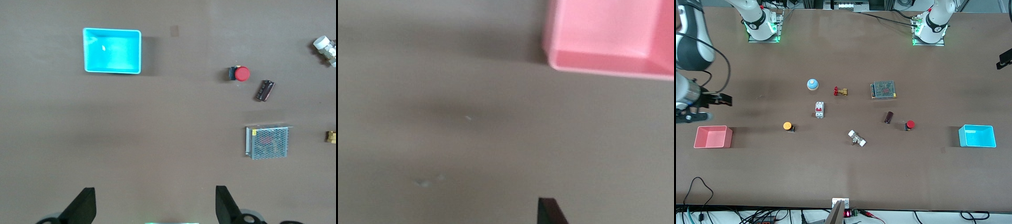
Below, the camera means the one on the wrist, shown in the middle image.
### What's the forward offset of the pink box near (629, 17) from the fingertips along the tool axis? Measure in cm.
Around 25.0cm to go.

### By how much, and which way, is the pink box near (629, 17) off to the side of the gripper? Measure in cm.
Should be 20.9cm to the right.

